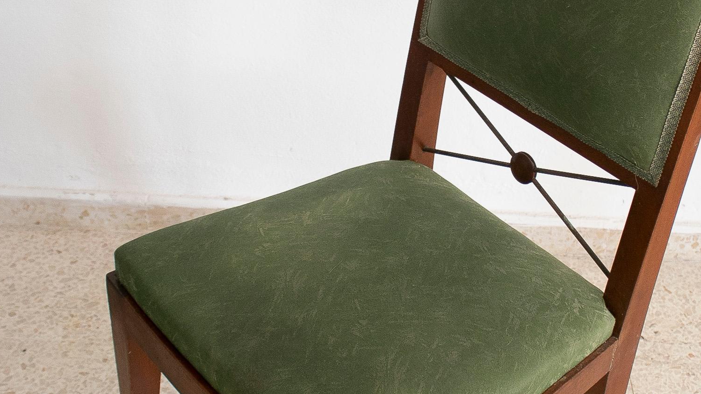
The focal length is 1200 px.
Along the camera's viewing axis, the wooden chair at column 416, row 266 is 1.36m out.
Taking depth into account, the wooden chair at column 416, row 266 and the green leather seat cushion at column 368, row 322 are 0.11m apart.
